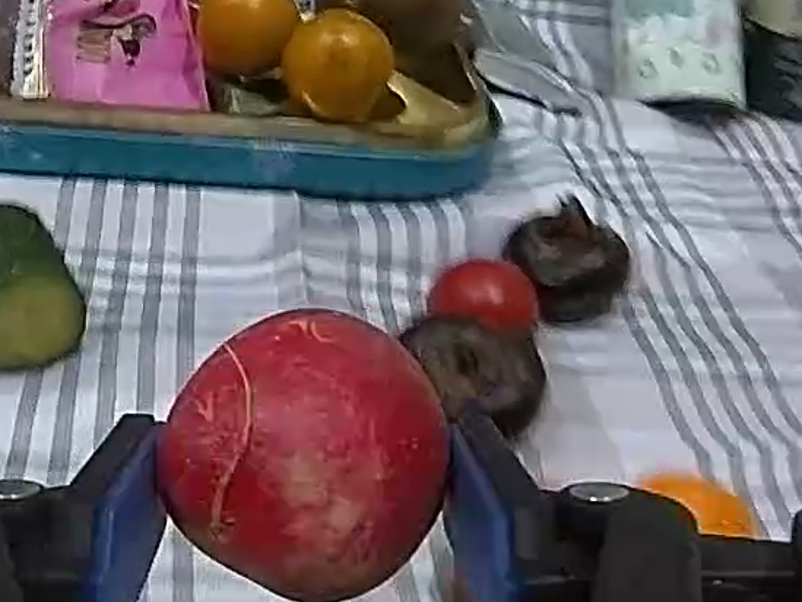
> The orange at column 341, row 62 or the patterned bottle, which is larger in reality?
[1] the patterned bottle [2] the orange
1
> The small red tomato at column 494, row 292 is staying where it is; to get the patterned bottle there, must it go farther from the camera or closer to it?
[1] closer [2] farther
1
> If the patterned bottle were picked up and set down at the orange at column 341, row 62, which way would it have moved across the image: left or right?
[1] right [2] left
2
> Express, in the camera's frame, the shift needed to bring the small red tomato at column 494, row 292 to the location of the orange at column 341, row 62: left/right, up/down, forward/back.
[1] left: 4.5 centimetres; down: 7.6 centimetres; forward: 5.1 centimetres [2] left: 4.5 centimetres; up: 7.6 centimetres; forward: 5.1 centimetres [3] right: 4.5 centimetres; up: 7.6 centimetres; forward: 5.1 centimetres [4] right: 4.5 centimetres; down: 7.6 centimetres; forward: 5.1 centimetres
2
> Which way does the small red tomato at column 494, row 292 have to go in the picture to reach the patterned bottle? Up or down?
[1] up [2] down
1
